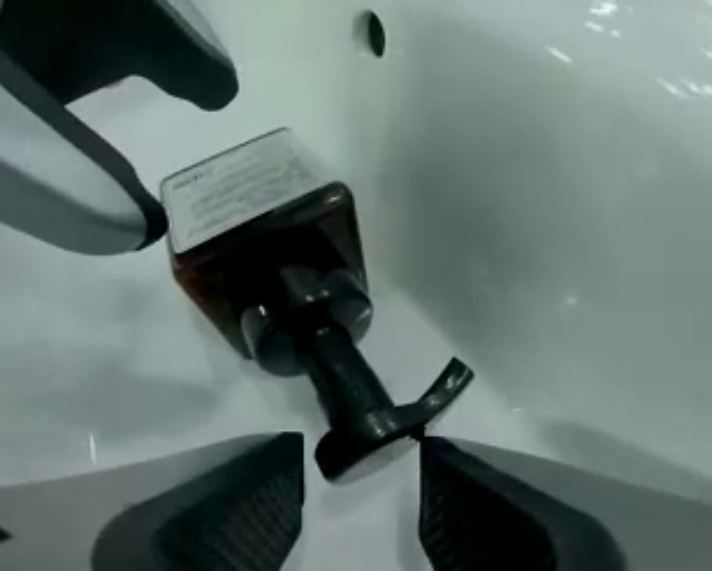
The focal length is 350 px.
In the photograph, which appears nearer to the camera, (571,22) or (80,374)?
(571,22)

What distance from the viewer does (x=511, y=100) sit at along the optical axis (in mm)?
94

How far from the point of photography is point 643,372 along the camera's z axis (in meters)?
0.09

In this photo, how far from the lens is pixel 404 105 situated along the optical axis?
0.445ft

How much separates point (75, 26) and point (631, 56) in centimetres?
18.7

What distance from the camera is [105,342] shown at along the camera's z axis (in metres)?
0.18

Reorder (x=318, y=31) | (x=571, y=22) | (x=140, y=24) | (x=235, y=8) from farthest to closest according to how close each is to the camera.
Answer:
(x=235, y=8) > (x=318, y=31) > (x=140, y=24) > (x=571, y=22)

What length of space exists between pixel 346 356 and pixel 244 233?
2.23 inches

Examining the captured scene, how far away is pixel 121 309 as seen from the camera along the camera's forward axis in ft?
0.61

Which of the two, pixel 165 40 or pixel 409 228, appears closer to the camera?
pixel 165 40

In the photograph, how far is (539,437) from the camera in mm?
130

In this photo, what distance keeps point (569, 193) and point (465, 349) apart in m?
0.09

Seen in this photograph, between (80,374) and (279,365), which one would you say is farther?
(80,374)

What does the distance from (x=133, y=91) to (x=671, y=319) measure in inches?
15.50

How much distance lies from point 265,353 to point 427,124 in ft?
0.35

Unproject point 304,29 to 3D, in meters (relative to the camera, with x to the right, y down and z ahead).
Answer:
(-0.030, -0.146, 0.171)

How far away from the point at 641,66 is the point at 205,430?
0.21 meters

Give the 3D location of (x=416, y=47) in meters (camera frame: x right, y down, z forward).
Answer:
(0.023, -0.090, 0.116)

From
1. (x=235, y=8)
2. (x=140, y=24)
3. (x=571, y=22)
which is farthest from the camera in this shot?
(x=235, y=8)

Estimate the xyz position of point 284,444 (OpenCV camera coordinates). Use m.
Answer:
(-0.021, 0.046, 0.097)

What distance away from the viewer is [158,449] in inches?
5.83

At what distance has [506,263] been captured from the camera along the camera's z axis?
12.3 cm

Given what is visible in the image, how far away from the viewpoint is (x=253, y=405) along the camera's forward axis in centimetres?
15.6
